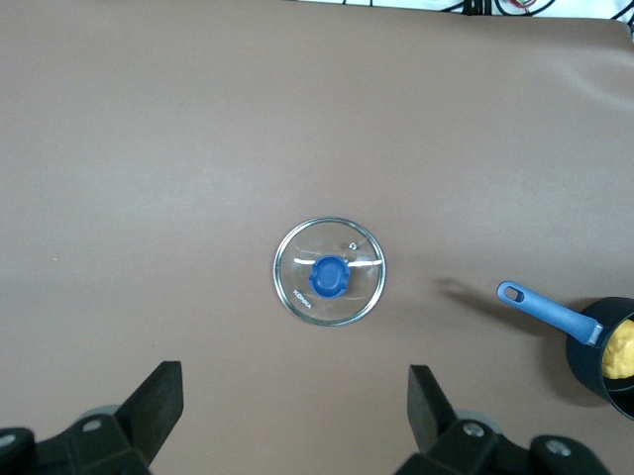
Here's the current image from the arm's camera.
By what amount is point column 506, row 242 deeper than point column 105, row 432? 0.498 m
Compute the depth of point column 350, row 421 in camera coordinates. 0.613 m
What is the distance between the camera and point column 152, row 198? 0.597 m
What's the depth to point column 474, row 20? 0.584 m
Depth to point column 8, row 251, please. 0.602 m
